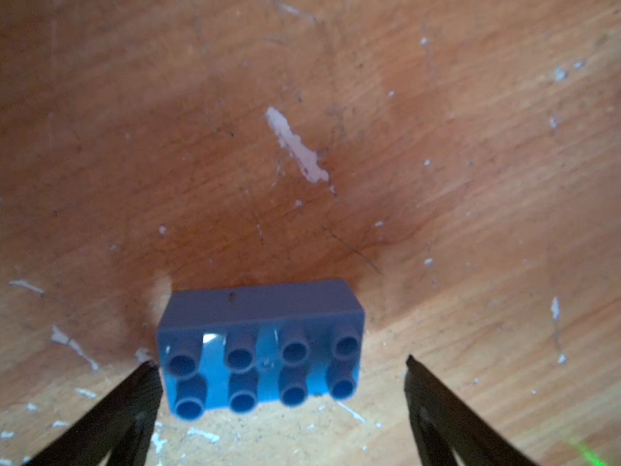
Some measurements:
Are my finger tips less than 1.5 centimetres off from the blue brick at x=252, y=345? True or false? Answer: False.
